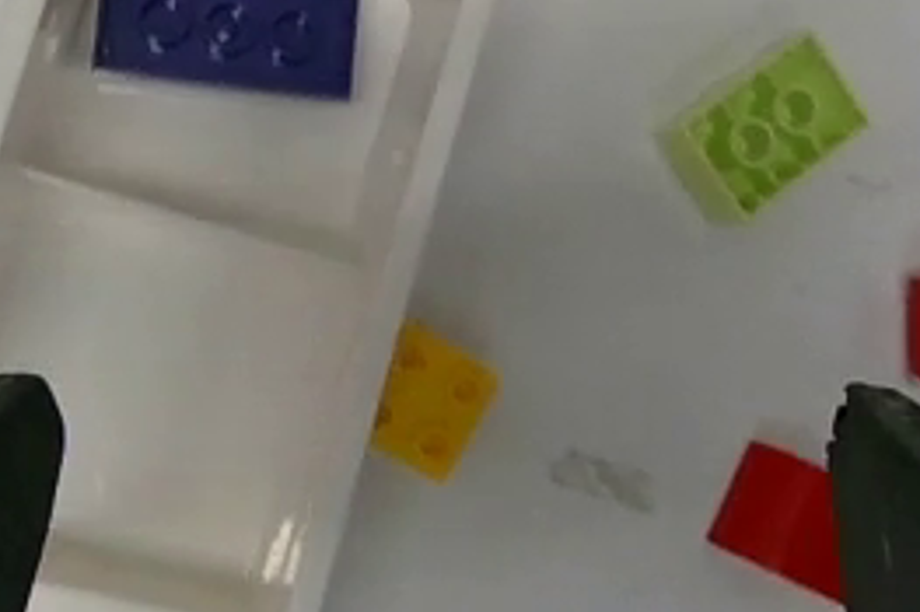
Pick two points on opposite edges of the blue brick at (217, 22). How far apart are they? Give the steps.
Real size ~ 6.3 cm
Endpoints: (103, 6), (356, 42)
Size in the image = sqrt((356 - 103)**2 + (42 - 6)**2) = 256 px
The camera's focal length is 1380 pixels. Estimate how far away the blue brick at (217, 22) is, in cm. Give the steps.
Depth = focal length * real size / size in the image = 1380 * 6.3 / 256 = 34.0 cm
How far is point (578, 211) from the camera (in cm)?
37.7
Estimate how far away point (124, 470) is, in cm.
34.2
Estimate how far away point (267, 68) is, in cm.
34.6
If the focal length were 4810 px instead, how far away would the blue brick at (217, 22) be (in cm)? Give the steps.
Depth = focal length * real size / size in the image = 4810 * 6.3 / 256 = 118.4 cm
